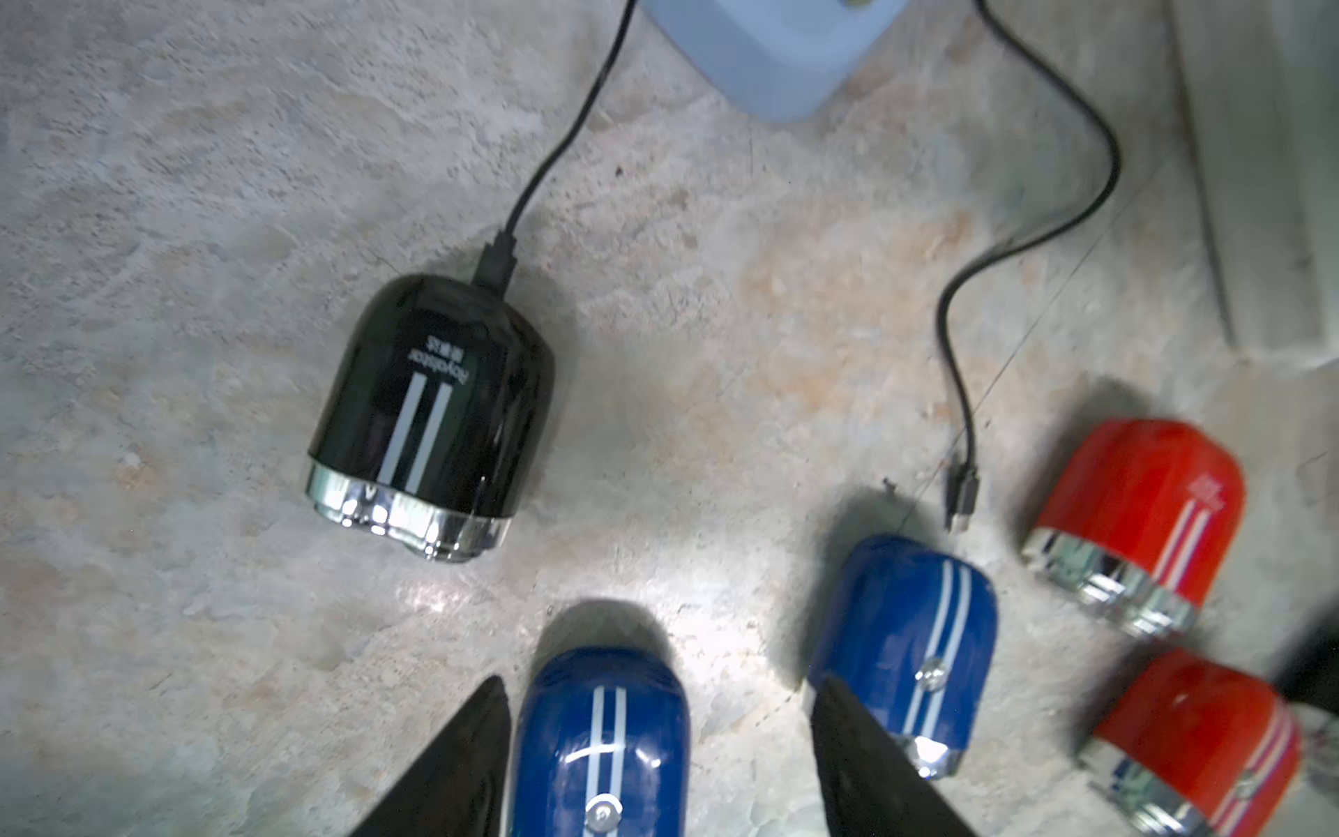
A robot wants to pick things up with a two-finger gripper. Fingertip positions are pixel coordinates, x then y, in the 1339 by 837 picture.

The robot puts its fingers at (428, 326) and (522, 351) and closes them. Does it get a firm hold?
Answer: No

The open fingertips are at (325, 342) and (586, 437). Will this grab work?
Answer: Yes

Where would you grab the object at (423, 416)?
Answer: [[332, 339], [584, 425]]

